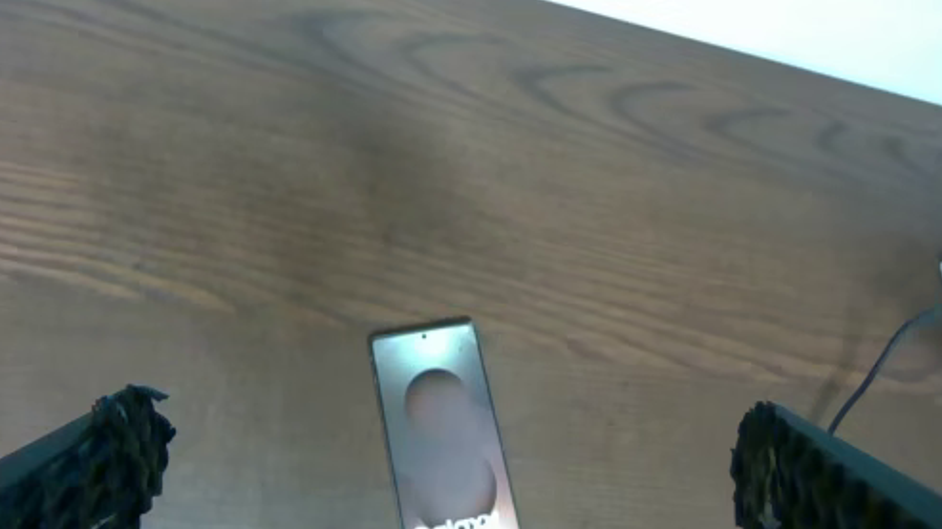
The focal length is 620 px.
In this picture, the phone is left of the gripper or right? Tell me briefly.
Left, that's it.
How far ahead along the tool axis is the phone from the TCP, in centimetres? Tell me briefly.
Something like 25.9cm.
